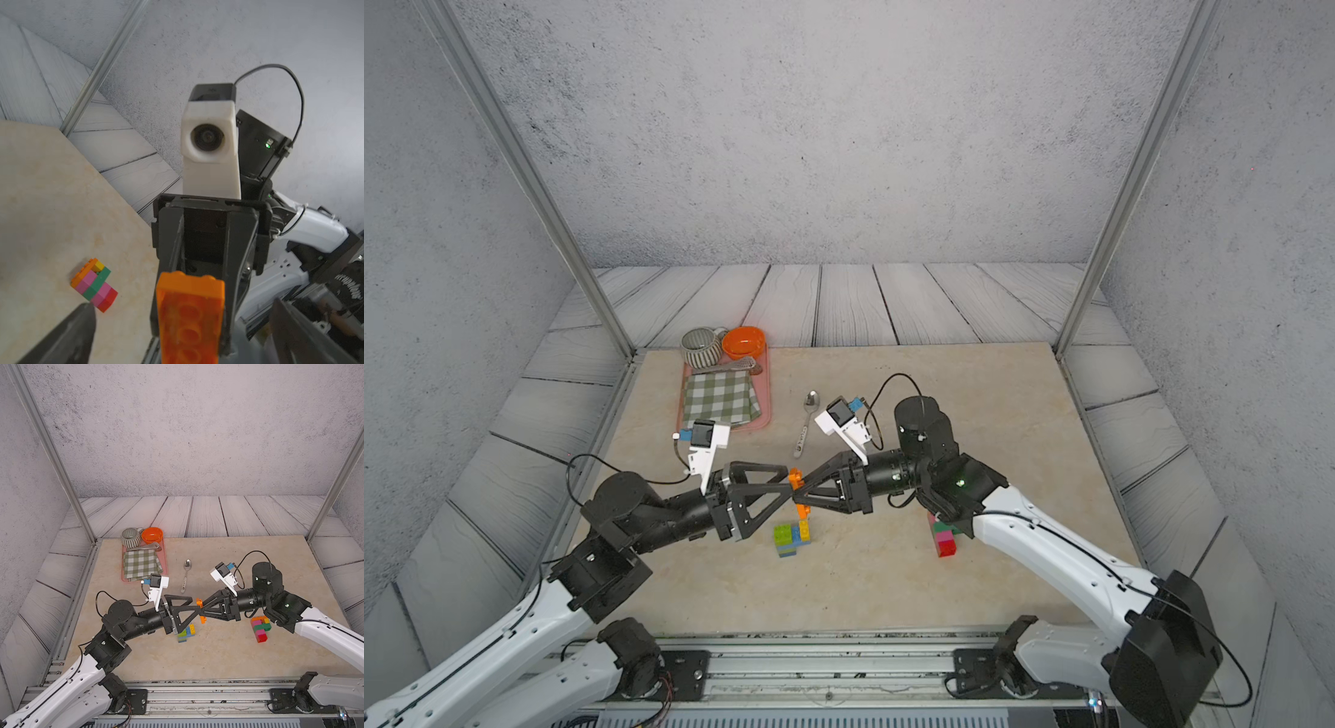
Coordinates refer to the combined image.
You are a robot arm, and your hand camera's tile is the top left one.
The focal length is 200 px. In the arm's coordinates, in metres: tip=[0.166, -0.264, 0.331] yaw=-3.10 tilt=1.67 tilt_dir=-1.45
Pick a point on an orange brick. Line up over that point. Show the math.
Orange brick: at (190, 314)
Spot straight below the gripper: (179, 308)
Offset right in the image ~ 0.004 m
Offset up in the image ~ -0.003 m
Image right, in the arm's axes = (cos(yaw), sin(yaw)) = (cos(-3.10), sin(-3.10)) = (-0.999, -0.042)
Image up, in the arm's axes = (-sin(yaw), cos(yaw)) = (0.042, -0.999)
Move = offset right * image right + offset up * image up = 0.004 * (-0.999, -0.042) + (-0.003) * (0.042, -0.999) = (-0.004, 0.003) m
New position = tip + move = (0.166, -0.264) + (-0.004, 0.003) = (0.162, -0.261) m
Length of the move = sqrt((-0.004)**2 + 0.003**2) = 0.005 m
Already lined up (within 0.02 m)? 0.005 < 0.02, so yes
